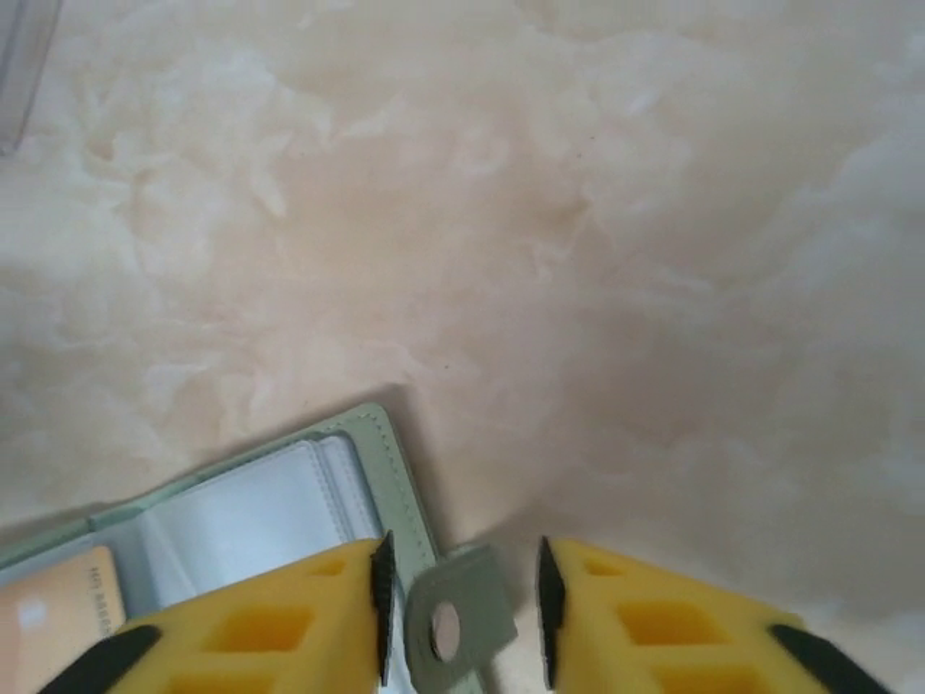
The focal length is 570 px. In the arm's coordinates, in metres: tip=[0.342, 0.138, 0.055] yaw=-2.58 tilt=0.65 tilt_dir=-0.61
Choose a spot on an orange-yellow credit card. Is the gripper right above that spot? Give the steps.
Orange-yellow credit card: pixel (62, 607)
Where the gripper would land: (520, 525)
Gap right in the picture ≈ -0.124 m
Gap up in the picture ≈ -0.025 m
Picture right, in the arm's axes = (cos(yaw), sin(yaw)) = (cos(-2.58), sin(-2.58)) = (-0.846, -0.533)
Picture up, in the arm's axes = (-sin(yaw), cos(yaw)) = (0.533, -0.846)
Move = gap right · picture right + gap up · picture up = -0.124 · (-0.846, -0.533) + (-0.025) · (0.533, -0.846) = (0.092, 0.087) m
Goal = tip + move = (0.342, 0.138) + (0.092, 0.087) = (0.434, 0.225) m
Distance to move = √(0.092² + 0.087²) = 0.127 m
Lined up (within 0.02 m)? 0.127 ≥ 0.02, so no
